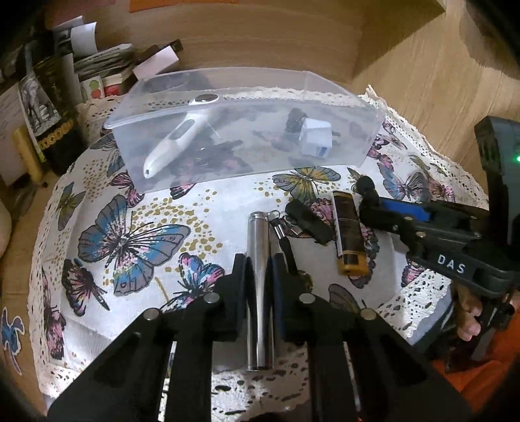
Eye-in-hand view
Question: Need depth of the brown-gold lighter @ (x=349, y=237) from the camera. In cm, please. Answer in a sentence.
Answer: Measured from the camera, the brown-gold lighter @ (x=349, y=237) is 13.9 centimetres away.

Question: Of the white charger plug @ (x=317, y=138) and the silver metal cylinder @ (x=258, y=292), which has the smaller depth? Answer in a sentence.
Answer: Of the white charger plug @ (x=317, y=138) and the silver metal cylinder @ (x=258, y=292), the one in front from the camera's view is the silver metal cylinder.

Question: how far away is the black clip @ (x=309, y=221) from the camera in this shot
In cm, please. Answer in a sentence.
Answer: From the lens, the black clip @ (x=309, y=221) is about 15.3 centimetres away.

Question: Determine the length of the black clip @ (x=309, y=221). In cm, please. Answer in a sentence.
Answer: Taking its longest dimension, the black clip @ (x=309, y=221) measures about 4.6 centimetres.

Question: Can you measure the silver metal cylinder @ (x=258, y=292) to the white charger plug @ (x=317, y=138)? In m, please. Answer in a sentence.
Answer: The real-world distance between the silver metal cylinder @ (x=258, y=292) and the white charger plug @ (x=317, y=138) is approximately 0.142 metres.

